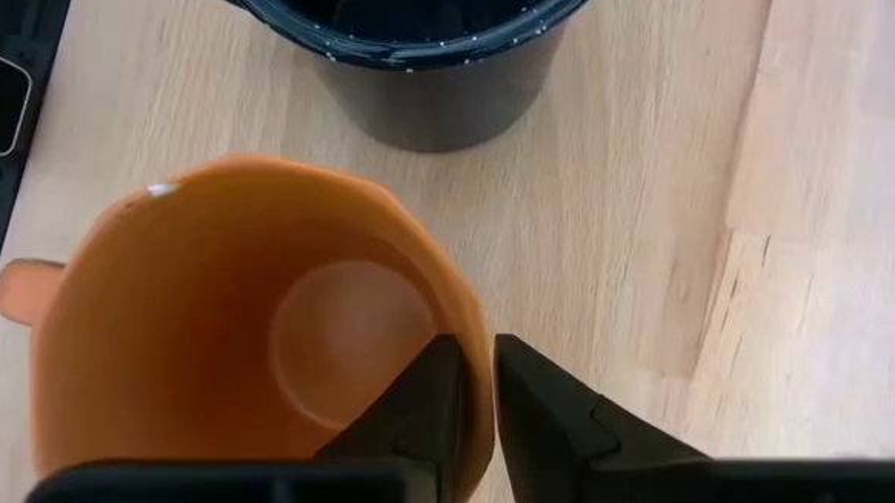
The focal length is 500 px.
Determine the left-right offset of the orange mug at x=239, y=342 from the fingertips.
About 66 mm left, I think.
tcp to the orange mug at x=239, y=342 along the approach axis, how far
Roughly 29 mm ahead of the tips.
